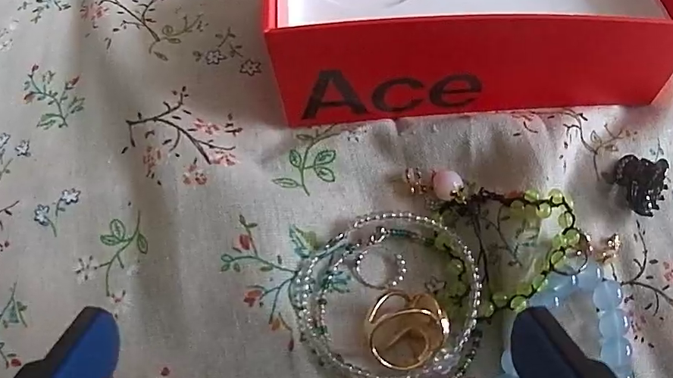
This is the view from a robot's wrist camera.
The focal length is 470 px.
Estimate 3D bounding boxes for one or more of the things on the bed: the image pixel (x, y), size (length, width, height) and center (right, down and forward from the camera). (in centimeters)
1. black hair claw clip: [643, 182], [2.5, 1.7, 2.8], [12.5, 0.0, 16.7] cm

